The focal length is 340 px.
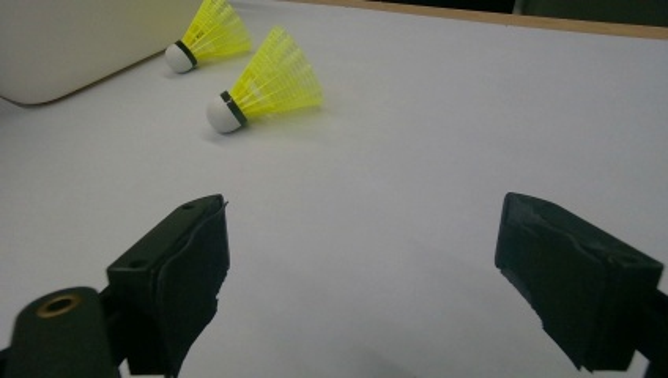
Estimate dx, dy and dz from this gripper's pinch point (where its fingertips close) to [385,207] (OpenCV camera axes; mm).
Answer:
(20, 1, 78)

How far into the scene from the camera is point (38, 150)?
0.856 ft

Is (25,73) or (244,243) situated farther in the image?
(25,73)

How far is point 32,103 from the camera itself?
0.308 metres

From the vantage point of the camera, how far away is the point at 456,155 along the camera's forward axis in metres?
0.218

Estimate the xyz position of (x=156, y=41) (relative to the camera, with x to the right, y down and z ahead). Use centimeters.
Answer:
(-19.0, -16.1, 36.7)

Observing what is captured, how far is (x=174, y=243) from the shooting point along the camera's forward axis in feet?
0.231

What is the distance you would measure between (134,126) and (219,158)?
3.81 inches

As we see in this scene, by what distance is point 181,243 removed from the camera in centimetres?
7.2

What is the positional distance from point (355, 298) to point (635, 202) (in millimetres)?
159

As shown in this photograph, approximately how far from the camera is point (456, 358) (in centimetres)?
13.1

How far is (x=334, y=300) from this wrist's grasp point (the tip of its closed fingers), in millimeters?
58

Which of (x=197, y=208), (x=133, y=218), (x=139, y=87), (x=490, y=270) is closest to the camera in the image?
(x=197, y=208)

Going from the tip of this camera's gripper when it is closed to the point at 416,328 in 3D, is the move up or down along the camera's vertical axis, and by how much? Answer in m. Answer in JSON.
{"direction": "down", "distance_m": 0.049}

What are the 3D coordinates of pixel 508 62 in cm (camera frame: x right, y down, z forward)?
(15.8, -11.5, 30.6)

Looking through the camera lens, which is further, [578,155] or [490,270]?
[578,155]

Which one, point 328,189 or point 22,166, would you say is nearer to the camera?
point 328,189

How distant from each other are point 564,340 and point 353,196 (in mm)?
133

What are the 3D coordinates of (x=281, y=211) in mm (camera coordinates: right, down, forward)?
(-29, 12, 193)

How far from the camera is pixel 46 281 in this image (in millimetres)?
172

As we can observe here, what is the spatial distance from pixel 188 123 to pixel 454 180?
205 mm

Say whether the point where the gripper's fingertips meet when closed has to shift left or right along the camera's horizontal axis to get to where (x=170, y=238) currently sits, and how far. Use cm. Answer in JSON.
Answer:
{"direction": "left", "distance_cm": 4.3}

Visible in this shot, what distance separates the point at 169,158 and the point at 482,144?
0.214 metres

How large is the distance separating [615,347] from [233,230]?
0.163m

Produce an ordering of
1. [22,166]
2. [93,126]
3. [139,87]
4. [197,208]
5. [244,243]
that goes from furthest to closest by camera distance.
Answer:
1. [139,87]
2. [93,126]
3. [22,166]
4. [244,243]
5. [197,208]

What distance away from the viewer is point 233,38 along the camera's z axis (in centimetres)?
34.4

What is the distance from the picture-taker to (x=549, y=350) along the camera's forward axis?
130mm
